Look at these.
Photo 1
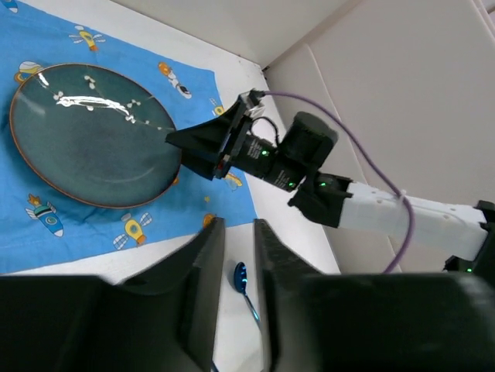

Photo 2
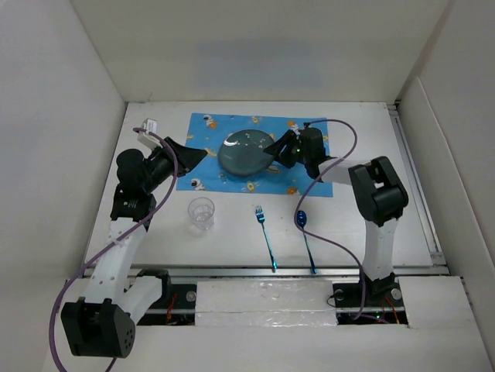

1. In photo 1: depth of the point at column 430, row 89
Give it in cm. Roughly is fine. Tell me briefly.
Roughly 74 cm from the viewpoint.
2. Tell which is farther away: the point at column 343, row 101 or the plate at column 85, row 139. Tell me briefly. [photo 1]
The point at column 343, row 101 is farther.
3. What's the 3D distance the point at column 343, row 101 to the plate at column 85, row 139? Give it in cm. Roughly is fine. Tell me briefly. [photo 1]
Roughly 70 cm.
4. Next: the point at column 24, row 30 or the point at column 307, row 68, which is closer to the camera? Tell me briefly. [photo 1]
It looks like the point at column 24, row 30 is nearer.
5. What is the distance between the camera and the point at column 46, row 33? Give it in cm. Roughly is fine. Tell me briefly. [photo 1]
It's 42 cm away.
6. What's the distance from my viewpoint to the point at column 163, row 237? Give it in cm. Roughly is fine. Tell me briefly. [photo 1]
That's 45 cm.
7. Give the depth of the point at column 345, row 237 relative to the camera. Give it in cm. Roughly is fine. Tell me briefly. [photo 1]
Somewhere near 90 cm.
